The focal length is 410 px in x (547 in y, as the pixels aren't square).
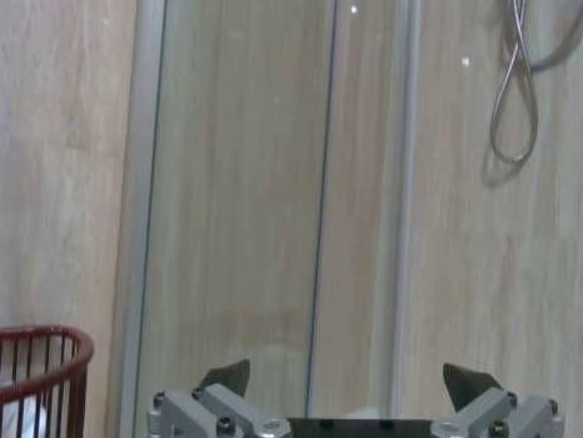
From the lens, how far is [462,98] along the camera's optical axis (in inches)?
46.33

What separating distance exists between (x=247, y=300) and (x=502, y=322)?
2.457 feet

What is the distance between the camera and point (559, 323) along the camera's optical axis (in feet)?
3.164

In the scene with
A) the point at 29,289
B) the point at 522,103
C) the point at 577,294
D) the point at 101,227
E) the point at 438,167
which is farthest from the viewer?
the point at 438,167

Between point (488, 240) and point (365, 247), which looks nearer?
point (488, 240)

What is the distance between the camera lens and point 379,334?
49.69 inches

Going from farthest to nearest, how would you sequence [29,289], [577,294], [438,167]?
[438,167]
[577,294]
[29,289]

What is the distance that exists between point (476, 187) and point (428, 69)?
32.2 centimetres

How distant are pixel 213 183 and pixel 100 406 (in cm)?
32.0

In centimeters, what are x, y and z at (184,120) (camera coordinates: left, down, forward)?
(18.1, -12.5, 71.5)

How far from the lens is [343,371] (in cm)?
113.7

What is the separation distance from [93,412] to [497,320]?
3.149ft

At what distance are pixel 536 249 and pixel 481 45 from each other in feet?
1.549

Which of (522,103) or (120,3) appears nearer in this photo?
(120,3)

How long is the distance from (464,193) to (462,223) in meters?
0.066

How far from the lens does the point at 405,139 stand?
1266mm

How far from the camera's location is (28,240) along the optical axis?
59.1 centimetres

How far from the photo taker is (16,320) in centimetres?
58.2

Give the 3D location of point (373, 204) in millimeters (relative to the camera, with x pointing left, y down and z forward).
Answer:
(-255, -33, 1251)

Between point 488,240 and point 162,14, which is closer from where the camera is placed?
point 162,14

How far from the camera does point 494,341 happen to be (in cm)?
105.7

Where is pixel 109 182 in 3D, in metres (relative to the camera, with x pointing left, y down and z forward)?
(0.286, -0.043, 0.669)

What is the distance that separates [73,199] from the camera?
2.074 ft
